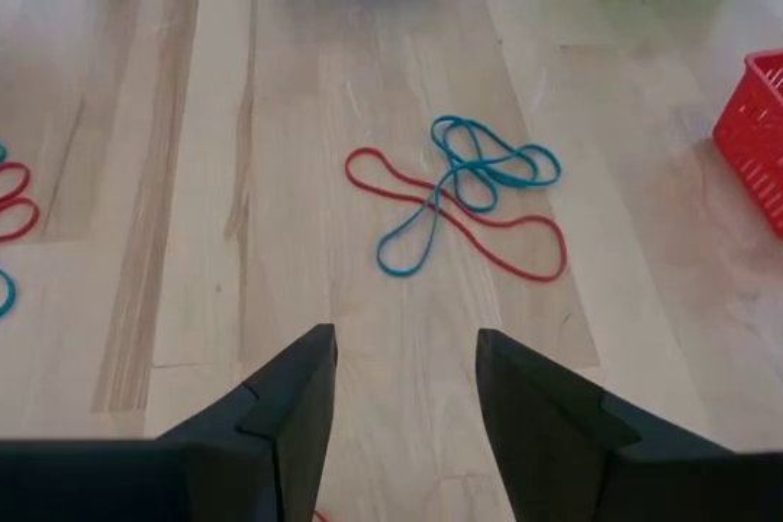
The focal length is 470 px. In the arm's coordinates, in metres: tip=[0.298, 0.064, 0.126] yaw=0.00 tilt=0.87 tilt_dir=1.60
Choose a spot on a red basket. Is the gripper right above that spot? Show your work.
Red basket: at (772, 129)
Going straight down, the gripper lands at: (397, 435)
Gap right in the picture ≈ 0.223 m
Gap up in the picture ≈ 0.161 m
Picture right, in the arm's axes = (cos(yaw), sin(yaw)) = (cos(0.00), sin(0.00)) = (1.000, 0.000)
Picture up, in the arm's axes = (-sin(yaw), cos(yaw)) = (0.000, 1.000)
Move = gap right * picture right + gap up * picture up = 0.223 * (1.000, 0.000) + 0.161 * (0.000, 1.000) = (0.223, 0.161) m
Target = tip + move = (0.298, 0.064) + (0.223, 0.161) = (0.521, 0.225) m
Length of the move = sqrt(0.223^2 + 0.161^2) = 0.275 m
Lined up (within 0.02 m)? 0.275 >= 0.02, so no
